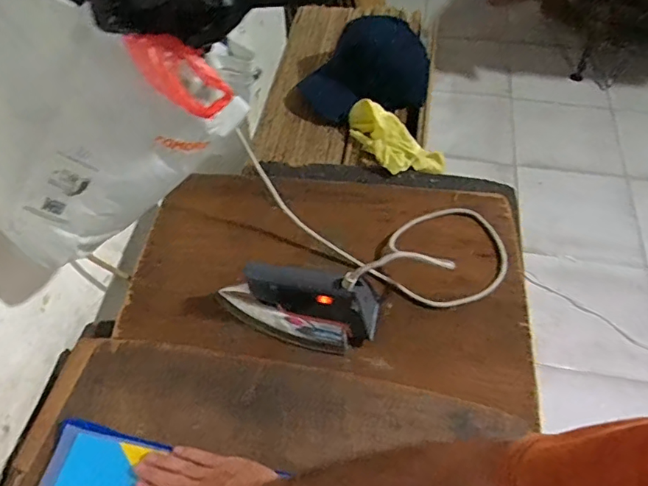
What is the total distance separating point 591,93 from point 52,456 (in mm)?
2377

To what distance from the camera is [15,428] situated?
0.633 metres

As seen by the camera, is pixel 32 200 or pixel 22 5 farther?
pixel 32 200

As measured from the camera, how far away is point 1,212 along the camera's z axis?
0.462 meters

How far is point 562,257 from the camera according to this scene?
1739mm

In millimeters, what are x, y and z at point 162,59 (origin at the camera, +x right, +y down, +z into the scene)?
(-104, -118, 321)

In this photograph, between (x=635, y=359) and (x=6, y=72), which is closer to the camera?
(x=6, y=72)

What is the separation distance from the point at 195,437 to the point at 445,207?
497 millimetres

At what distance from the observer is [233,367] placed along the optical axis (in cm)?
64.8

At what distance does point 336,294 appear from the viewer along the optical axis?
628 mm

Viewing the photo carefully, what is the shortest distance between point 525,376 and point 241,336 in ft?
1.235

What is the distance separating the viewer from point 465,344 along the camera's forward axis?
0.684m

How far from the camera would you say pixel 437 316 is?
70.6cm

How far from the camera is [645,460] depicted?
0.275m

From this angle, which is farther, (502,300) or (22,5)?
(502,300)

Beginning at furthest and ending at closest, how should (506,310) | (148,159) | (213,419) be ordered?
(506,310) → (213,419) → (148,159)

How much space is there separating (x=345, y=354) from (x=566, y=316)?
1.183 metres

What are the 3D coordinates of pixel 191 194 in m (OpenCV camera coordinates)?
(-0.225, -0.081, 0.845)

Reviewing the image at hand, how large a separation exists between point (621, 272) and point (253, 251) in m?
1.415

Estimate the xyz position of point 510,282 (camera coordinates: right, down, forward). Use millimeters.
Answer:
(263, 56, 726)

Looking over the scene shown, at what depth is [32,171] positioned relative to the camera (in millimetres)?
428

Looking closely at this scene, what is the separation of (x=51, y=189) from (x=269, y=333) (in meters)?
0.351

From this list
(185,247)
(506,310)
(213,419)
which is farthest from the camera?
(185,247)
